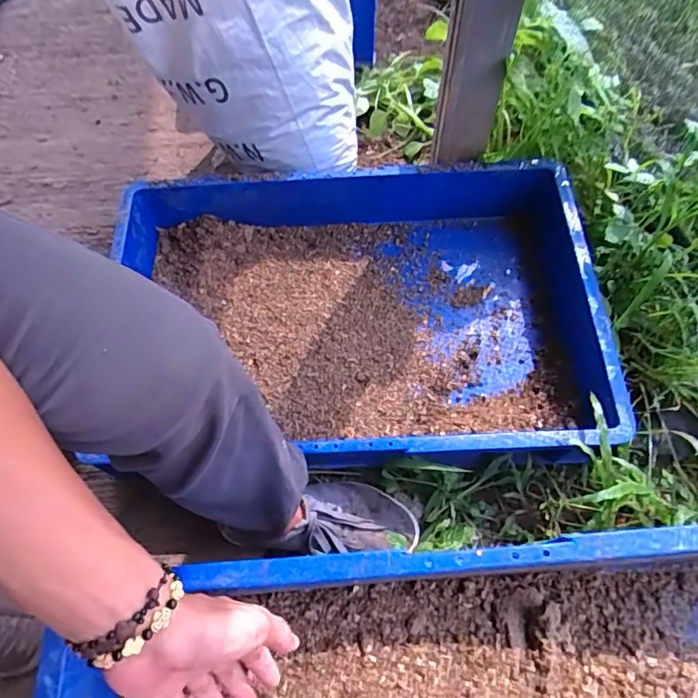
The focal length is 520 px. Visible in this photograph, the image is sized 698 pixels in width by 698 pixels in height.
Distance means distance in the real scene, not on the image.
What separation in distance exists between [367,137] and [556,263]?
1.504ft

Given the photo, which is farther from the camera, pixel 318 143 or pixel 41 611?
pixel 318 143

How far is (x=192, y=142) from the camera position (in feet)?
3.409

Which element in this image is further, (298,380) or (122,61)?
(122,61)

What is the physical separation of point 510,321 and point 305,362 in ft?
1.099

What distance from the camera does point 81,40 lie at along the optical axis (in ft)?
3.928

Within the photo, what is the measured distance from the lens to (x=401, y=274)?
0.883 meters

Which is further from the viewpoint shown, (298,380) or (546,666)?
(298,380)

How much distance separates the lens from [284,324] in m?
0.826

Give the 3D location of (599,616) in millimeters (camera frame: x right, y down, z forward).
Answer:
(230, 246, 481)

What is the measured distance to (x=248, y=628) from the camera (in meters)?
0.326

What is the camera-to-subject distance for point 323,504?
0.660 metres

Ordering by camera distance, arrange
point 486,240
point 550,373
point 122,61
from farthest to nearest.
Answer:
point 122,61
point 486,240
point 550,373

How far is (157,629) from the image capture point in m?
0.292

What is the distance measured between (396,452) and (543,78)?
2.174 ft

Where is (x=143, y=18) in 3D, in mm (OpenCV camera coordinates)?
(-264, -425, 670)

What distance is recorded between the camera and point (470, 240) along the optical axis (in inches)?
35.44

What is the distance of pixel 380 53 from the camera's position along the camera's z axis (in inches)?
47.31

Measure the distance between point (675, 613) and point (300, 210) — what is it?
74.2 cm

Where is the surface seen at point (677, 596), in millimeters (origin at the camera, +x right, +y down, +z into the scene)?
(309, 232, 491)

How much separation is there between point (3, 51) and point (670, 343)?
1464 mm

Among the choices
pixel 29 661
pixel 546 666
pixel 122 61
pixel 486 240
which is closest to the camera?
pixel 546 666

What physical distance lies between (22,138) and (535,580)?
4.000 ft
